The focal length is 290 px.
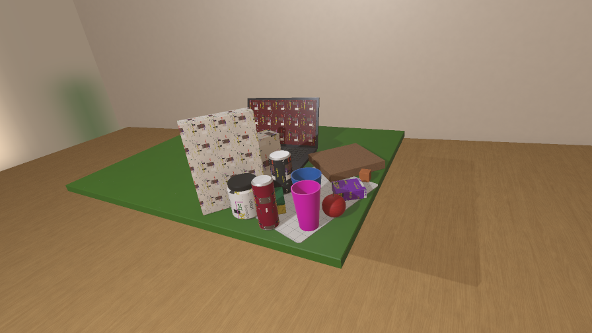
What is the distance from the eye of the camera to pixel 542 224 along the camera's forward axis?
1.836m

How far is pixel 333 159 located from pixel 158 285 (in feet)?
4.428

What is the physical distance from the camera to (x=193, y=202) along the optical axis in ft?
2.974

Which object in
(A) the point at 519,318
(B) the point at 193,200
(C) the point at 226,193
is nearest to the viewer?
(C) the point at 226,193

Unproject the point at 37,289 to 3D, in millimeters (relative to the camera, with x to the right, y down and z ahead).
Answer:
(-1550, 738, 1756)

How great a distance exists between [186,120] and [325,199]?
16.06 inches

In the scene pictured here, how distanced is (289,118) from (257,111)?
156 mm

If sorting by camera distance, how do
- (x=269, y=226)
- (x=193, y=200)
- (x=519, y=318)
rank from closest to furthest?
(x=269, y=226), (x=193, y=200), (x=519, y=318)

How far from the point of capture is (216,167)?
0.794 metres

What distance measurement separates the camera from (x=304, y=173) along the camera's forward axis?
0.811 meters

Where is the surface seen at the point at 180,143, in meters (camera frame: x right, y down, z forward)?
(-0.568, -0.112, 1.435)

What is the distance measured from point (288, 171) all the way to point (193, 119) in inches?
11.69

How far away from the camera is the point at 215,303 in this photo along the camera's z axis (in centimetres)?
153.7

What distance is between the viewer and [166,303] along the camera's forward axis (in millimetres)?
1569

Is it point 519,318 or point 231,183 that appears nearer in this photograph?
point 231,183

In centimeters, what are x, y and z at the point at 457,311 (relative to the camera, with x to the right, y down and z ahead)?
(75.1, 67.4, 136.2)

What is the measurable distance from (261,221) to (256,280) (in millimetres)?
1063

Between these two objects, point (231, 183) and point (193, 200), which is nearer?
point (231, 183)

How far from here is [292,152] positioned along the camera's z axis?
1.160 m

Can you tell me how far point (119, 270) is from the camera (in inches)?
72.31

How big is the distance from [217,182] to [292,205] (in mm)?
218

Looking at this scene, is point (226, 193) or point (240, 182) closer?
point (240, 182)

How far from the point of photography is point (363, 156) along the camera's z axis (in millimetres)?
1011
